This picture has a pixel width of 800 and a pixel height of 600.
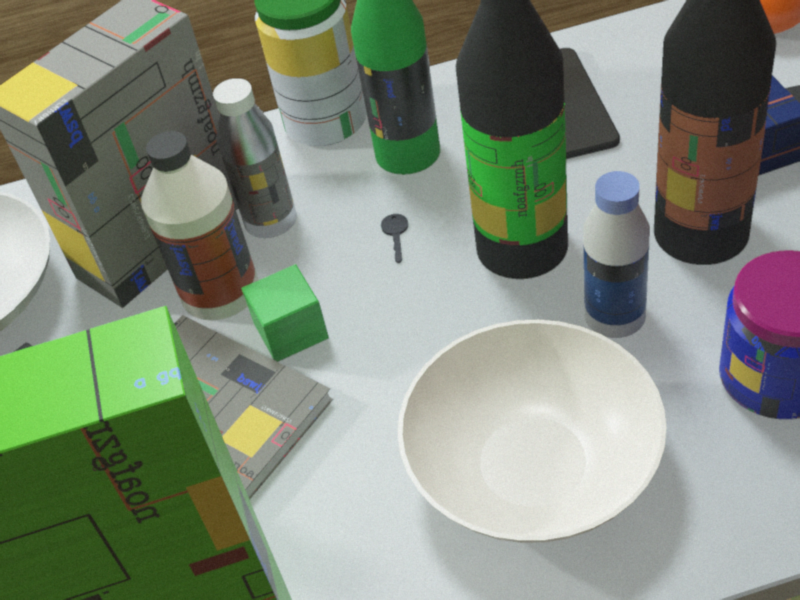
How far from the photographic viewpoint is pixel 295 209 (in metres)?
1.006

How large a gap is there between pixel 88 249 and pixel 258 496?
251mm

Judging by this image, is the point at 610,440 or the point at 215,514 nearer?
the point at 215,514

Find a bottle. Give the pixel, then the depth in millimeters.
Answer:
[253, 161], 931 millimeters

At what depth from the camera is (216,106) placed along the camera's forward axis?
3.110 feet

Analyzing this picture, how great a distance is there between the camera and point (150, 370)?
1.648 feet

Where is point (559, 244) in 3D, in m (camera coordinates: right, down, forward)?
(0.127, -0.044, 0.917)

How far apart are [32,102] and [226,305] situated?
216 millimetres

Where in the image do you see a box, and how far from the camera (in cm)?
[104, 134], 86.6 cm

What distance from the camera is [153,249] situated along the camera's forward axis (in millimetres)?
961

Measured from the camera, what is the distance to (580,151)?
3.305 feet

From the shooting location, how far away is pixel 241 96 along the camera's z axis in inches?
35.41

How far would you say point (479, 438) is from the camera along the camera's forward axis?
82.6 cm

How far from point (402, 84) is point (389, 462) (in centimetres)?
31.9

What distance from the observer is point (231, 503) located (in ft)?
1.826

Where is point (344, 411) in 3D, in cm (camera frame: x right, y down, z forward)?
(-4.1, 8.3, 86.3)

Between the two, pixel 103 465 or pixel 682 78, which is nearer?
pixel 103 465

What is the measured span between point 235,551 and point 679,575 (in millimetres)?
310

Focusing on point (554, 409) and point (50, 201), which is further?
point (50, 201)
